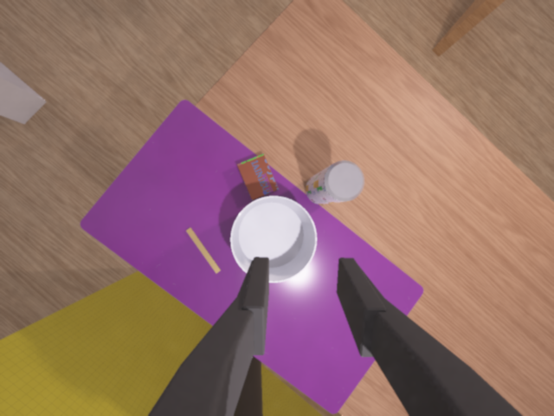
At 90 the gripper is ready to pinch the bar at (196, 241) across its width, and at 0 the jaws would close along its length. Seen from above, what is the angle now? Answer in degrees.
55 deg

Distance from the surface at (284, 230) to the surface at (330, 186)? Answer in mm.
152 millimetres

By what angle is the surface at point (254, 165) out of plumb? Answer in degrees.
90 deg

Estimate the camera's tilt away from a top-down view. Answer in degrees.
5 deg

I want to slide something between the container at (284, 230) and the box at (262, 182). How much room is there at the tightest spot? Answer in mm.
8 millimetres

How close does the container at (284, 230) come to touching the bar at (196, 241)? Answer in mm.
47 millimetres

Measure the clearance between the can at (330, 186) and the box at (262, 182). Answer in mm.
48 millimetres

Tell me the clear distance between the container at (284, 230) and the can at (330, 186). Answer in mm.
28 millimetres

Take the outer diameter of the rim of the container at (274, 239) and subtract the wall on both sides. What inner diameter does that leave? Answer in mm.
124 millimetres

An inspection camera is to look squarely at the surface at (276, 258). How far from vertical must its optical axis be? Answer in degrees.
0 deg

